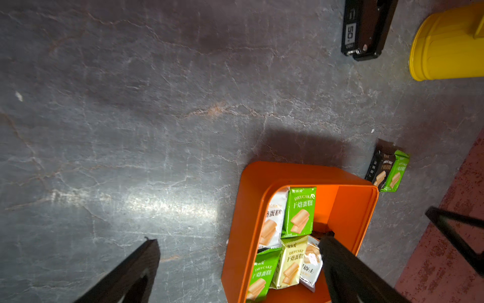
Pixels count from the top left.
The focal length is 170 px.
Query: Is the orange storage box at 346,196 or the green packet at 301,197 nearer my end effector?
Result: The green packet
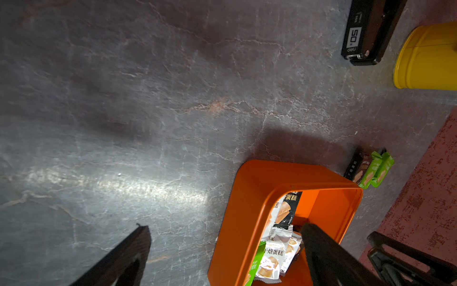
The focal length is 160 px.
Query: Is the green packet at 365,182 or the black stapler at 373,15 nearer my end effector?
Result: The black stapler
